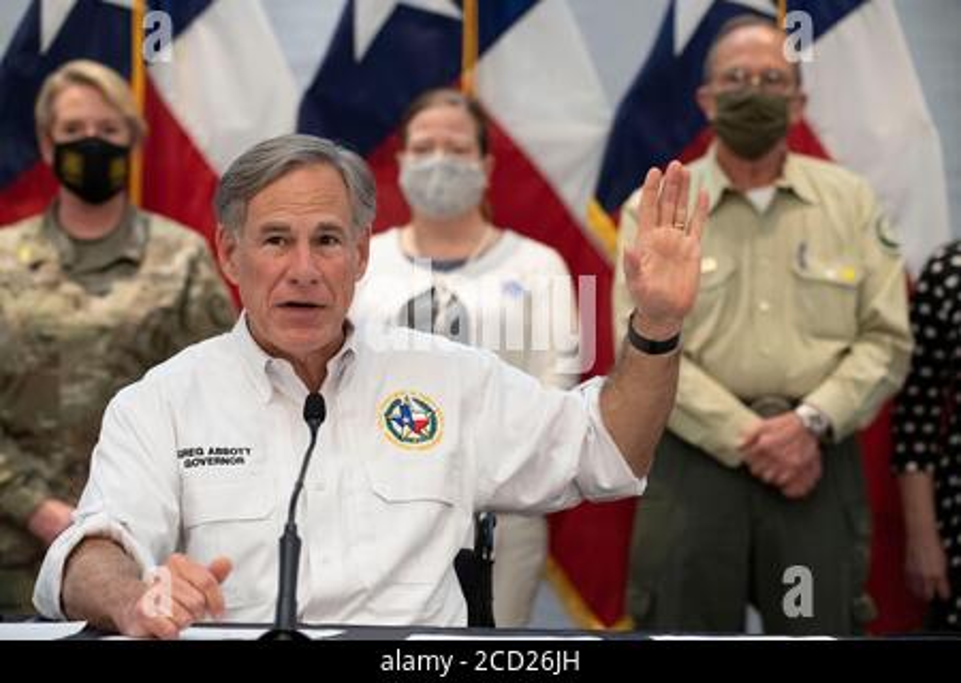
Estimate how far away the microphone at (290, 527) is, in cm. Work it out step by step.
Edges: (321, 394), (276, 641)
Real size across the view ≈ 23.2 cm
Size in the image = √((321 - 276)² + (641 - 394)²) = 251 px
Focal length ≈ 1740 px
Distance from the camera = focal length · real size / size in the image = 1740 · 23.2 / 251 = 160.8 cm
